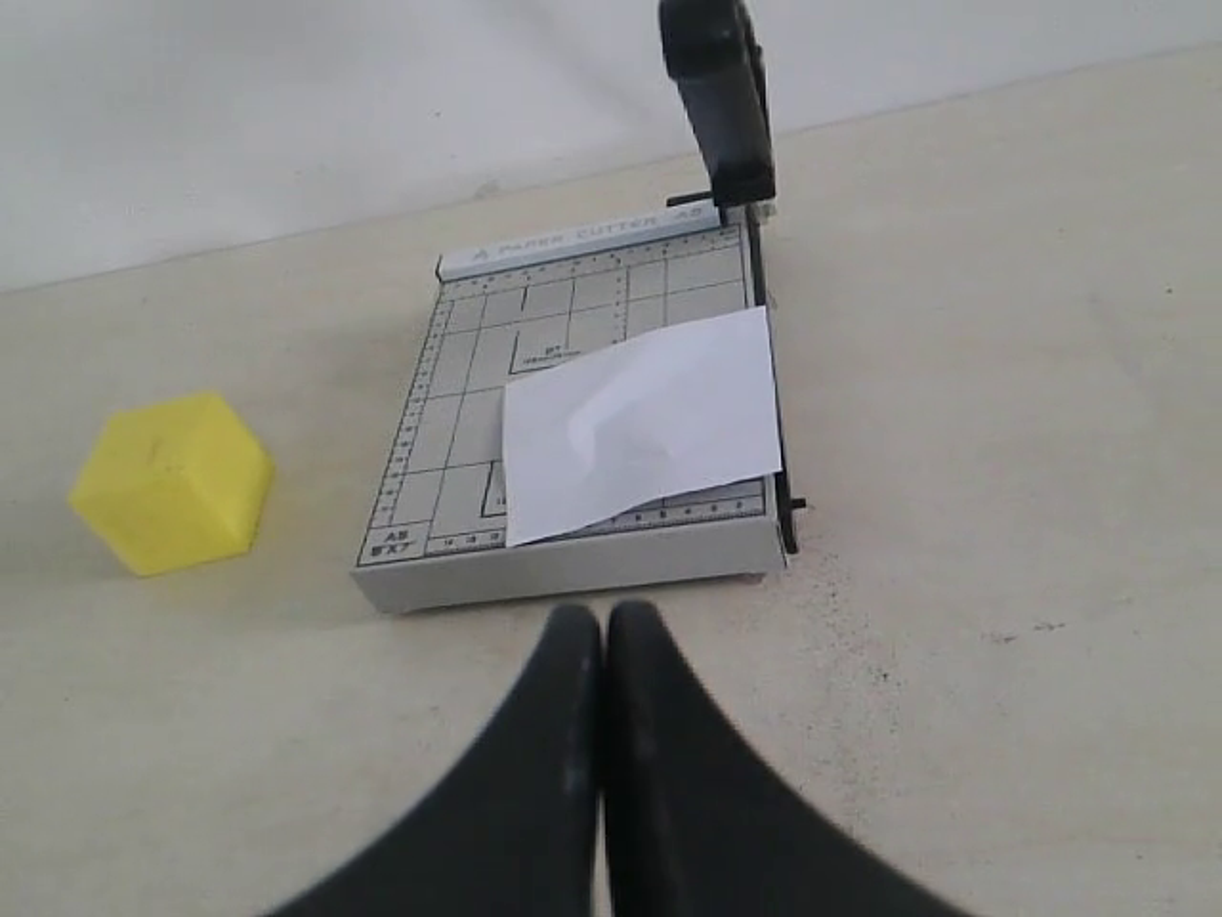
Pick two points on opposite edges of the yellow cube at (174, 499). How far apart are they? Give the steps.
True size ~ 8.1 cm
Opposite edges: (152, 406), (190, 564)
Size in the image = sqrt((190 - 152)**2 + (564 - 406)**2) = 163 px
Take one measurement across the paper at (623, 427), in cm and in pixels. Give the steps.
True size ~ 12.0 cm
Opposite edges: (505, 462), (772, 384)
Size in the image = sqrt((772 - 505)**2 + (462 - 384)**2) = 278 px
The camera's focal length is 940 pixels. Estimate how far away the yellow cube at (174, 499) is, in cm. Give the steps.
Depth = focal length * true size / size in the image = 940 * 8.1 / 163 = 46.7 cm
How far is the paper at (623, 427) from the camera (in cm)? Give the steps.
Depth = focal length * true size / size in the image = 940 * 12.0 / 278 = 40.6 cm
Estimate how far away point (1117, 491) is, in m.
0.366
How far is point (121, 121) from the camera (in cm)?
65.7
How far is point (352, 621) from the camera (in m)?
0.424
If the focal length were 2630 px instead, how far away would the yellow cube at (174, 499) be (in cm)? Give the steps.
Depth = focal length * true size / size in the image = 2630 * 8.1 / 163 = 130.7 cm
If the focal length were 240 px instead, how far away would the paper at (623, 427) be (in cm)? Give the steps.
Depth = focal length * true size / size in the image = 240 * 12.0 / 278 = 10.4 cm
